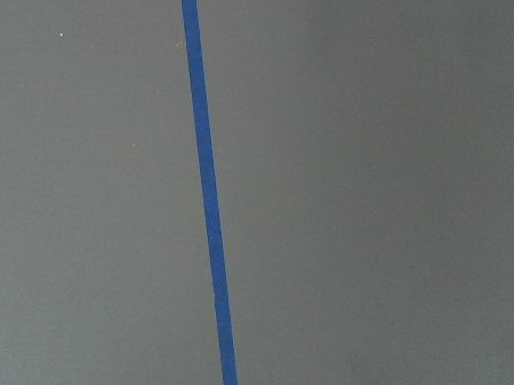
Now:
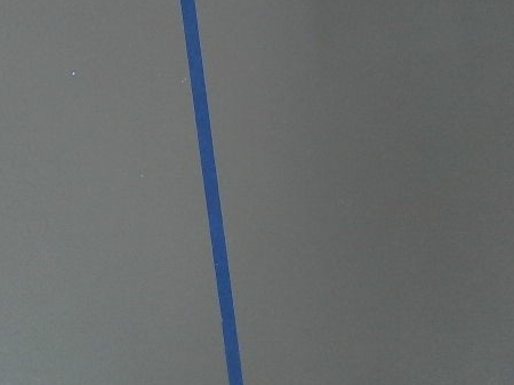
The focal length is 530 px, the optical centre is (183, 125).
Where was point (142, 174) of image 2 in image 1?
[134, 140]
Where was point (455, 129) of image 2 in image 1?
[460, 98]
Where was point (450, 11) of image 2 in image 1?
out of view
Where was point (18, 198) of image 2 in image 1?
[5, 163]
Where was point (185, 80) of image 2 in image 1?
[180, 42]
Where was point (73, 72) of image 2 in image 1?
[63, 32]
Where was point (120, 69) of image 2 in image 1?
[112, 29]
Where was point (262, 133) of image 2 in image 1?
[259, 99]
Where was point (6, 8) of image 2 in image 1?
out of view
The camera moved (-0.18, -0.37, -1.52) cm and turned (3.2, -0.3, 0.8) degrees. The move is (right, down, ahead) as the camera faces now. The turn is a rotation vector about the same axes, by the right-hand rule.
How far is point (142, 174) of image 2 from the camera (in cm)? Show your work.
Match in image 1: (134, 140)
Lens distortion: small
Corrected for the turn = (134, 140) rotated by (-3.2, 0.3, -0.8) degrees = (137, 170)
Shift in x = 137 - 142 = -5 px, too small to triangulate
Estimated depth: about 37.8 cm
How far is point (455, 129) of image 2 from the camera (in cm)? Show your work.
Match in image 1: (460, 98)
Lens distortion: small
Corrected for the turn = (460, 98) rotated by (-3.2, 0.3, -0.8) degrees = (463, 124)
Shift in x = 463 - 455 = 8 px, too small to triangulate
Estimated depth: about 39.0 cm
